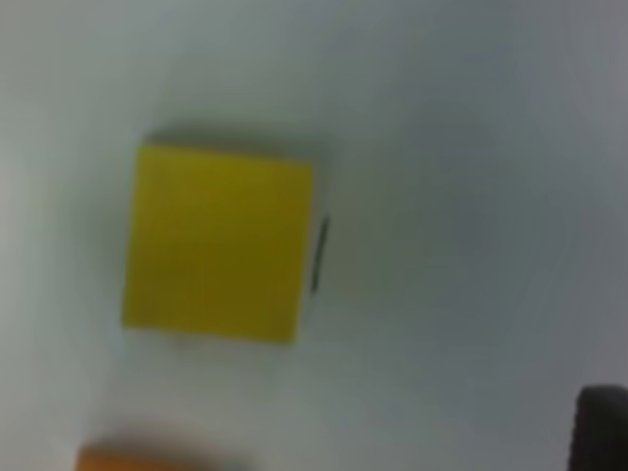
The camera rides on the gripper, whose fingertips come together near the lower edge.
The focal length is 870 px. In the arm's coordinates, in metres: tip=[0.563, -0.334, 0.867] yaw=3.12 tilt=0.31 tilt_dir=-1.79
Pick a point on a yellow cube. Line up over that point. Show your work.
Yellow cube: pixel (219, 244)
Going straight down, the gripper lands at: (214, 332)
Gap right in the picture ~ 0.001 m
Gap up in the picture ~ 0.020 m
Picture right, in the arm's axes = (cos(yaw), sin(yaw)) = (cos(3.12), sin(3.12)) = (-1.000, 0.022)
Picture up, in the arm's axes = (-sin(yaw), cos(yaw)) = (-0.022, -1.000)
Move = gap right * picture right + gap up * picture up = 0.001 * (-1.000, 0.022) + 0.020 * (-0.022, -1.000) = (-0.001, -0.020) m
Goal = tip + move = (0.563, -0.334) + (-0.001, -0.020) = (0.562, -0.354) m
Distance to move = sqrt((-0.001)**2 + (-0.020)**2) = 0.02002 m
Lined up to begin with (within 0.02 m)? 0.02002 >= 0.02, so no
